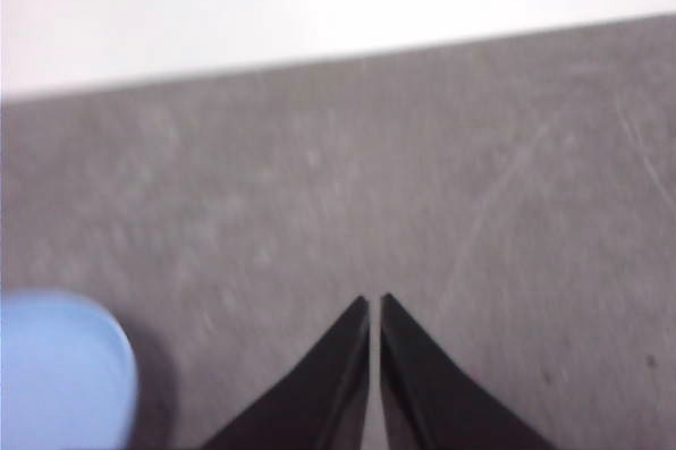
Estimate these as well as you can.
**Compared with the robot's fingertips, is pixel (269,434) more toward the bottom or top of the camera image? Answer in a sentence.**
Pixel (269,434) is nearer the bottom of the camera image than the robot's fingertips.

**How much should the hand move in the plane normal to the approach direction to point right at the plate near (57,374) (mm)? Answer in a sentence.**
In the gripper's own frame, pointing the fingers straight at the plate near (57,374) calls for a shift of 175 mm left and 127 mm down.

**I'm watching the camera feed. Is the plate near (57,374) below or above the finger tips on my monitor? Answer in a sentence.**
The plate near (57,374) appears below the finger tips in the photo.

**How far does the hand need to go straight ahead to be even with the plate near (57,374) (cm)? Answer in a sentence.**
The forward distance from the fingertips along the tool axis to the plate near (57,374) is 12.5 cm.

